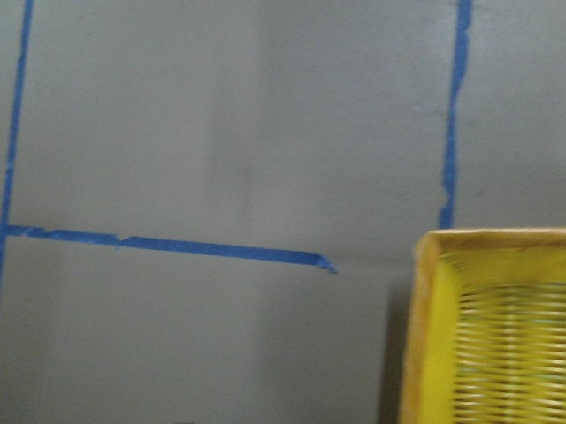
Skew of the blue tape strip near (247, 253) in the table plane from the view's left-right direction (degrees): 5
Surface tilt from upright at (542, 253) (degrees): 25
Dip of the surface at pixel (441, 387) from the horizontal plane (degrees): 64
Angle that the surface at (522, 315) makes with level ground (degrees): 0
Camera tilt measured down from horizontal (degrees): 75
